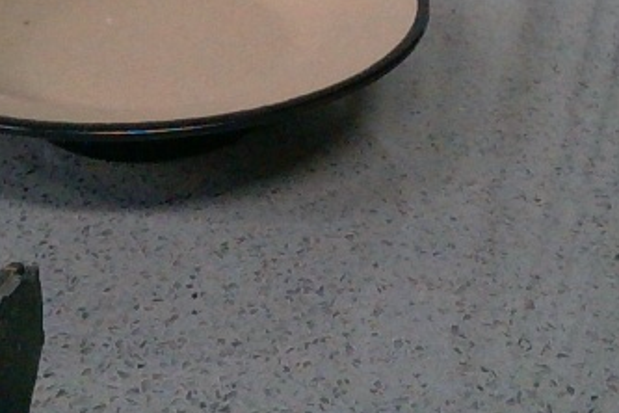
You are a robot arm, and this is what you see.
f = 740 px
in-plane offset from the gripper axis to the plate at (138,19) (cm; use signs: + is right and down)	[-6.9, 6.4]
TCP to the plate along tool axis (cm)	25.0
